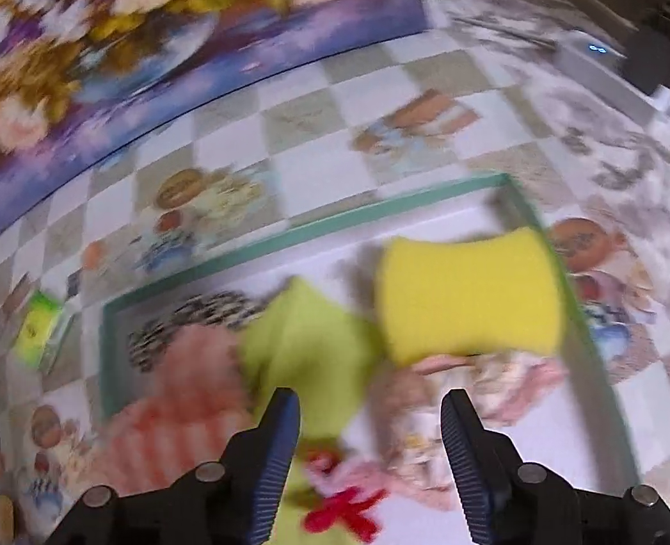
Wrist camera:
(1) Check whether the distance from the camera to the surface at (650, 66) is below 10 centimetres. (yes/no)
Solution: No.
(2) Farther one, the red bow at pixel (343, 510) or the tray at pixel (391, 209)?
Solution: The tray.
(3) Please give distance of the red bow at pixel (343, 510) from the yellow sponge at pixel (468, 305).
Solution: About 12.4 centimetres.
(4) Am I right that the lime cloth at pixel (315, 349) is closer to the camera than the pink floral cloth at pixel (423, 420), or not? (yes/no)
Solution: No.
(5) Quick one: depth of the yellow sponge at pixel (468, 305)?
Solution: About 19.4 centimetres.
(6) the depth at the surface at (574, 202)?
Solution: About 23.8 centimetres.
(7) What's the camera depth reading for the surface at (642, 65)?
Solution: About 21.7 centimetres.
